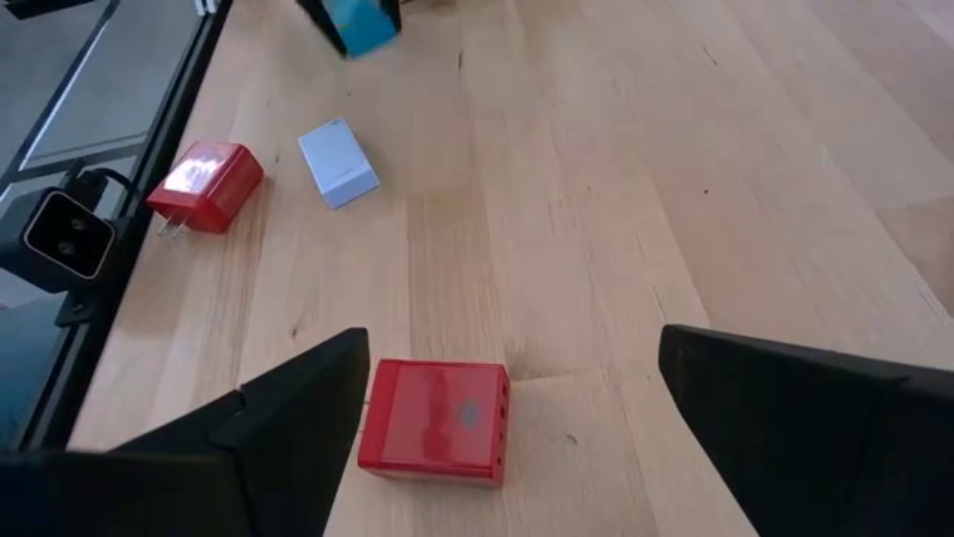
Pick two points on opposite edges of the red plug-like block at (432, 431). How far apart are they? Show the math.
Real size ≈ 4.4 cm
Edge pixels: (429, 477), (439, 362)
Size in the image = √((439 − 429)² + (477 − 362)²) = 115 px
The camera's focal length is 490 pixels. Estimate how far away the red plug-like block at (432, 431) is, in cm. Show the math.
Distance from the camera = focal length × real size / size in the image = 490 × 4.4 / 115 = 18.7 cm
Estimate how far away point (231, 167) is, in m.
0.31
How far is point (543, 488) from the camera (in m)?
0.20
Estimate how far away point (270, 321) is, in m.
0.27
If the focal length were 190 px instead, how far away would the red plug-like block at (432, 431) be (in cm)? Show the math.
Distance from the camera = focal length × real size / size in the image = 190 × 4.4 / 115 = 7.3 cm
